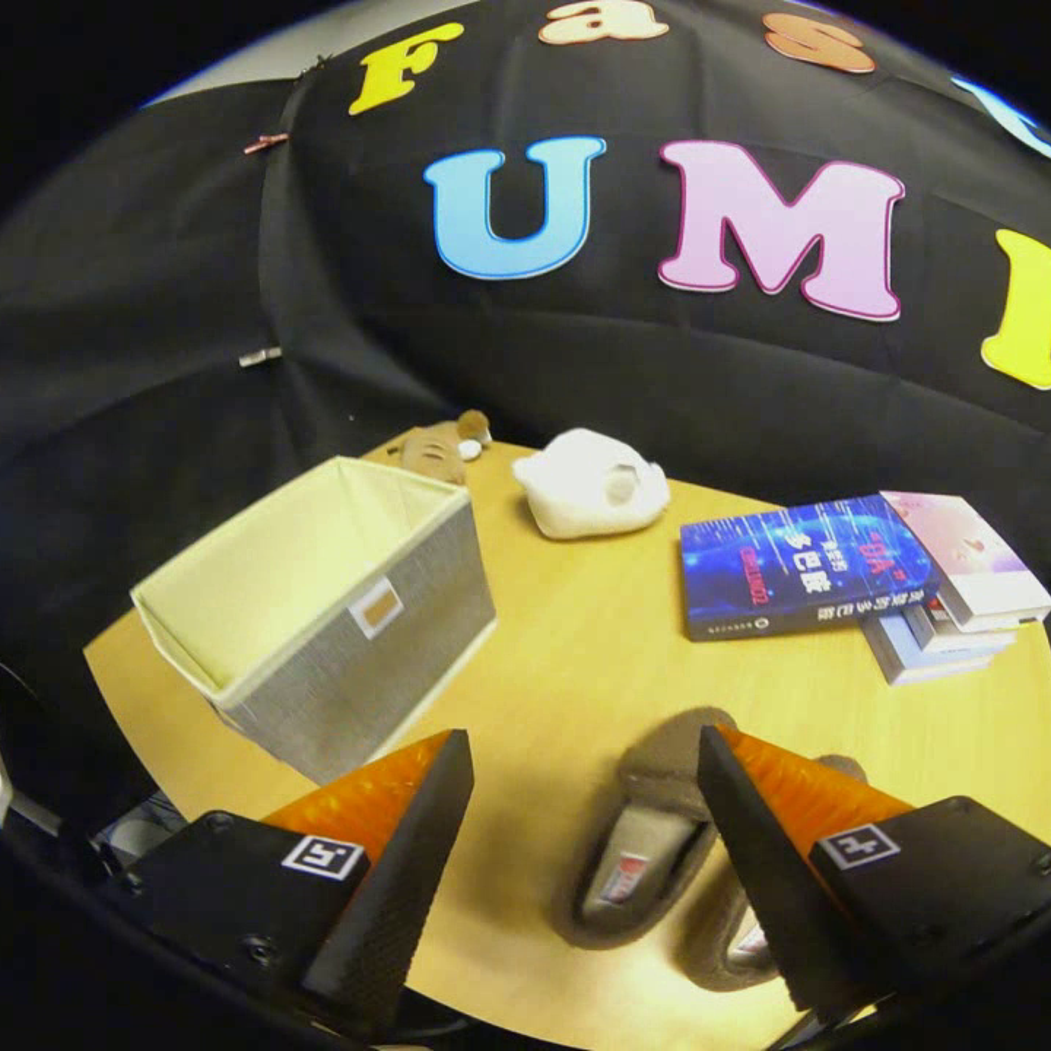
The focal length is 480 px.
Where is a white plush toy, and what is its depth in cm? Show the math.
Pixel: (596, 491)
Opposite edges: (532, 512), (644, 460)
Span in the image = √((644 - 532)² + (512 - 460)²) = 123 px
Actual span ≈ 14.7 cm
Distance from the camera = focal length × actual span / span in the image = 480 × 14.7 / 123 = 57.4 cm
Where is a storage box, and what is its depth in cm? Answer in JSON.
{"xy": [317, 615], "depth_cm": 26.0}
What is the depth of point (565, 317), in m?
0.687
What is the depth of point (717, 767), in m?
0.121
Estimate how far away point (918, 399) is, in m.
0.566
